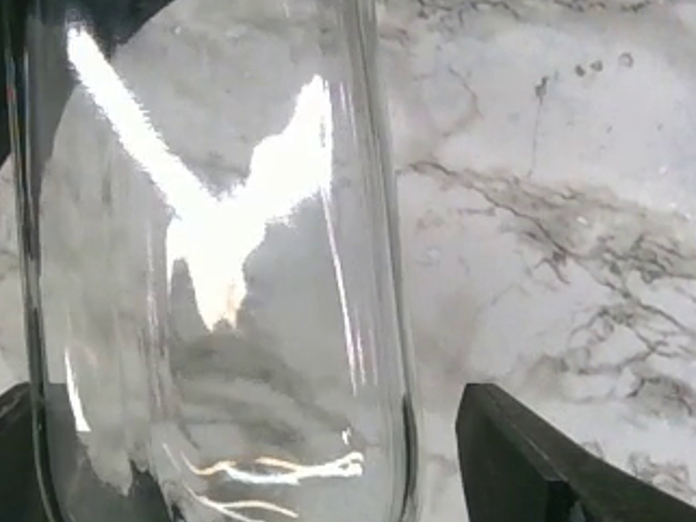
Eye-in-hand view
Input: For my depth test, please say which of the spot at pixel (482, 226) and the spot at pixel (538, 453) is the farther object. Use a full sentence.
Output: Looking at the spot at pixel (482, 226) and the spot at pixel (538, 453), the one further back is the spot at pixel (482, 226).
Input: From this vantage point, how far off is the spot at pixel (684, 317)? Use a full sentence.
Output: The camera is separated from the spot at pixel (684, 317) by 39.7 centimeters.
Input: From where this photo was taken, how far away is the spot at pixel (675, 319)? Use a full sentence.
Output: The distance from the camera to the spot at pixel (675, 319) is 39.7 centimeters.
Input: What's the distance to the spot at pixel (610, 241) from the camera position? Use a full sentence.
Output: Relative to the camera, the spot at pixel (610, 241) sits at a depth of 40.0 centimeters.
Input: Give an estimate of the distance between the spot at pixel (675, 319) and the spot at pixel (632, 328). Use a full sentence.
Output: Measured point to point, the spot at pixel (675, 319) and the spot at pixel (632, 328) are 1.8 centimeters apart.
